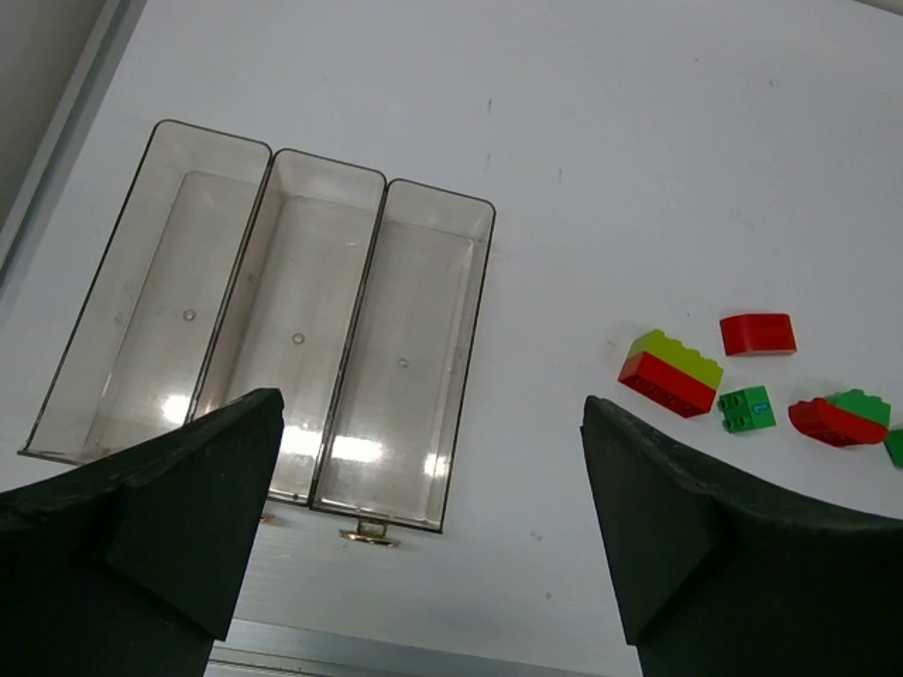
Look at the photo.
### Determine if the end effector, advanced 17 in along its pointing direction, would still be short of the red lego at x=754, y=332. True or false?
False.

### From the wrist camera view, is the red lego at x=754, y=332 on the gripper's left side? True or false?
False.

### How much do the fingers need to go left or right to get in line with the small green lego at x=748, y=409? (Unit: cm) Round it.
23 cm to the right.

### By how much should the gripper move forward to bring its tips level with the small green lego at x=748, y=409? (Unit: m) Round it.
0.15 m.

